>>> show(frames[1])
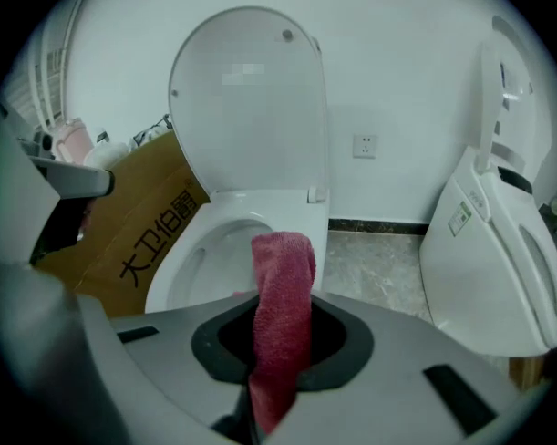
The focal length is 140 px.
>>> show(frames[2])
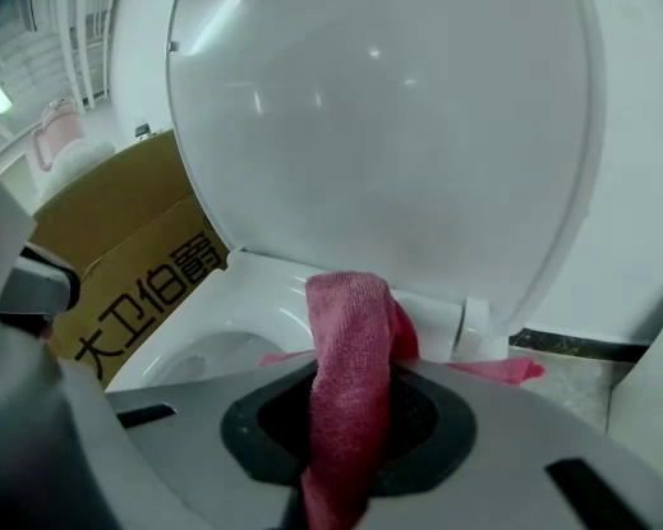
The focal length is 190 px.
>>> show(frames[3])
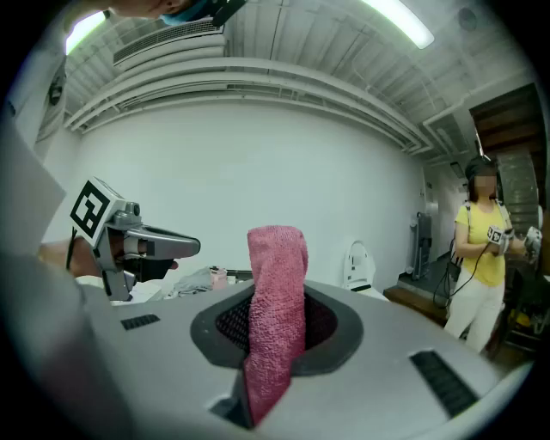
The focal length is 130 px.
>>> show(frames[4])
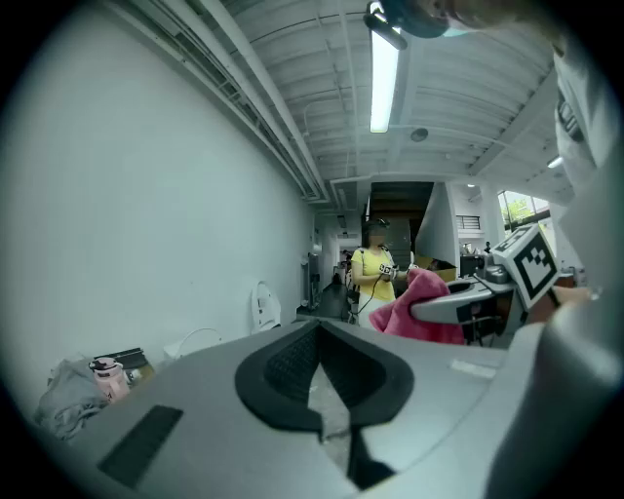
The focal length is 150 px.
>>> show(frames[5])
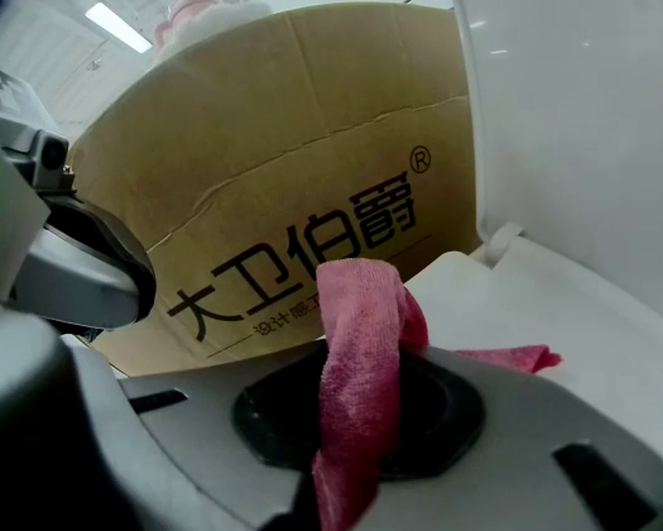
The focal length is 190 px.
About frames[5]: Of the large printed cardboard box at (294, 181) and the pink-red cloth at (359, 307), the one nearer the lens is the pink-red cloth.
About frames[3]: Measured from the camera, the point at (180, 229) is 1.086 m away.
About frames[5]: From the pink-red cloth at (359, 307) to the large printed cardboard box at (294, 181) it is 0.148 m.
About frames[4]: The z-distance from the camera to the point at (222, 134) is 0.989 m.
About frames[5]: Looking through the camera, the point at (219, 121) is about 0.130 m away.
